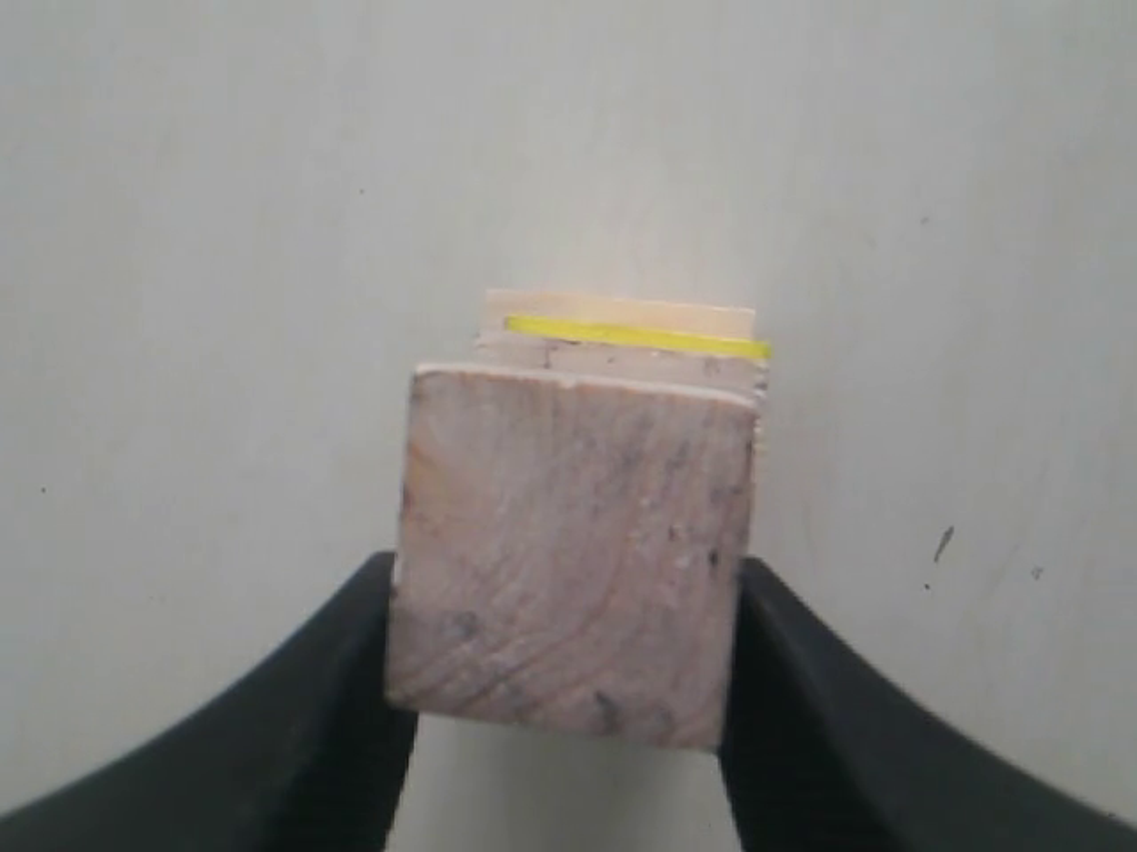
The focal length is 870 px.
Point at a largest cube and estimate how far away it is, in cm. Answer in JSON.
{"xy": [574, 524], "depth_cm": 9.8}
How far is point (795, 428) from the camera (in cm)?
32.3
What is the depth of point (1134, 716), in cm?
30.5
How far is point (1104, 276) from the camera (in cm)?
30.9
